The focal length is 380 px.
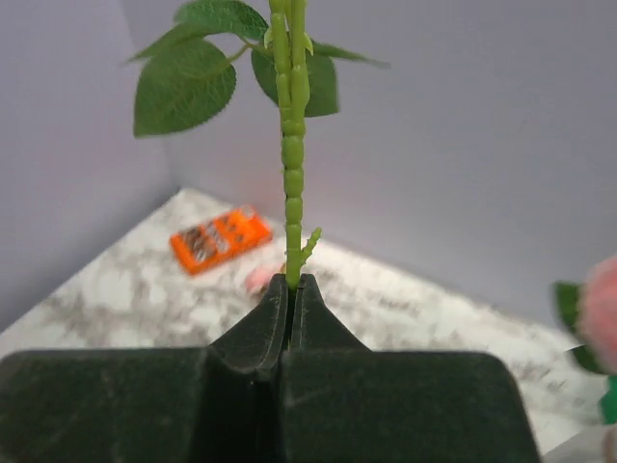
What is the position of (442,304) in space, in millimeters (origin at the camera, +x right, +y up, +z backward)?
(230, -123, -658)

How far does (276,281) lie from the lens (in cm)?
13.4

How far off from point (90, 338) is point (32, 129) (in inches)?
13.27

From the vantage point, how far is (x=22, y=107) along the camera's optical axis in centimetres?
55.6

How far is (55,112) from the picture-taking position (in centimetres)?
59.9

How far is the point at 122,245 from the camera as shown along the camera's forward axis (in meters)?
0.750

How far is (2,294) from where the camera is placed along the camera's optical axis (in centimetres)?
61.6

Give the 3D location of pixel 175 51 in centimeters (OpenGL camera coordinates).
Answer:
(-5.1, 6.9, -14.2)

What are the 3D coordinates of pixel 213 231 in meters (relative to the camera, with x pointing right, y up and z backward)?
(-0.193, 0.005, -0.748)

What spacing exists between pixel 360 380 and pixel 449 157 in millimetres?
549

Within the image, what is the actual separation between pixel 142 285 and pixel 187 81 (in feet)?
1.991

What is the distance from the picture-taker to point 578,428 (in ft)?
1.682

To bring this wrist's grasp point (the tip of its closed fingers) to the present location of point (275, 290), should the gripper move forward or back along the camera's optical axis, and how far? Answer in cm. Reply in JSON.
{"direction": "back", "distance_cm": 2.6}

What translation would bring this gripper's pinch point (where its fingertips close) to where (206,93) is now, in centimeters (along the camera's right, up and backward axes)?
(-3.7, 7.8, -0.8)

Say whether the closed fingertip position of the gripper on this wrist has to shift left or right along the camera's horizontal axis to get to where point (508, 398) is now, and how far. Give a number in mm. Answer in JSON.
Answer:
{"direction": "right", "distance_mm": 23}

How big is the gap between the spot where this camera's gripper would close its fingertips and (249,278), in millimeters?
547

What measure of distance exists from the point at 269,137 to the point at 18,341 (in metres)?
0.524

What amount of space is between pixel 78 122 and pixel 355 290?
560 mm

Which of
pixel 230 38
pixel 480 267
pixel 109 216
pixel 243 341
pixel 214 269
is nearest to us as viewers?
pixel 243 341

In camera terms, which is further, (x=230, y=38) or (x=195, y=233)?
(x=195, y=233)

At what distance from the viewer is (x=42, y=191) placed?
623 millimetres

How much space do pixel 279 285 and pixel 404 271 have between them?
24.23 inches

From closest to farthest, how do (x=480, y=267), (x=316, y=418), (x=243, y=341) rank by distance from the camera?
(x=316, y=418)
(x=243, y=341)
(x=480, y=267)

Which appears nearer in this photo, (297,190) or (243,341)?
(243,341)

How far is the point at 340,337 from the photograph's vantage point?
0.278ft

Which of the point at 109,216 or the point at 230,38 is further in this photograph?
the point at 109,216

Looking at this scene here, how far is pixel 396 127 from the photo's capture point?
0.542 m
